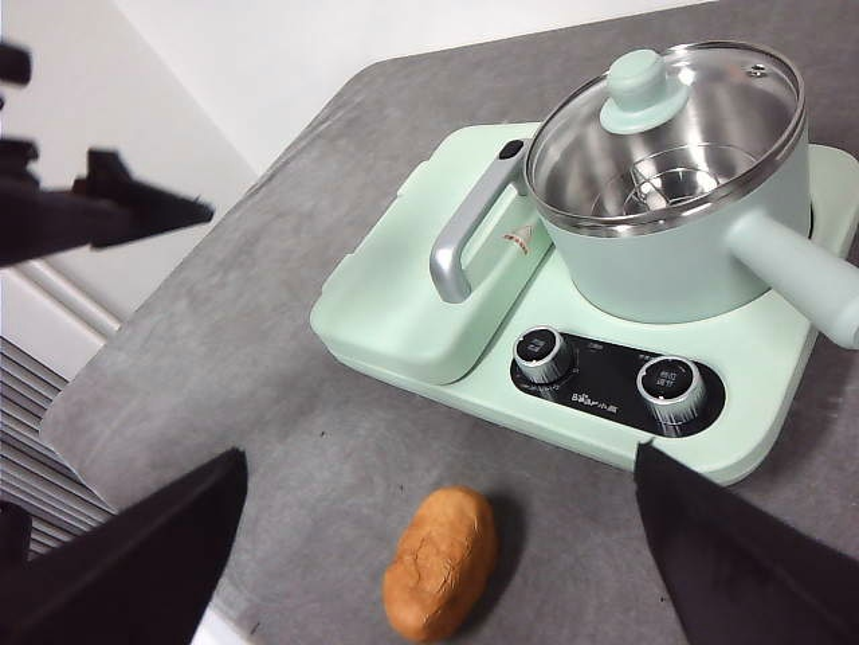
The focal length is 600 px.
On the horizontal interval spanning the centers of the lid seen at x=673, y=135 and the potato, which end, right or left, is the lid at? -> Right
If a robot mixed up left and right and fetched what it thought was the right one of the potato and the lid in this image, which would it bring, the lid or the potato? -> The potato
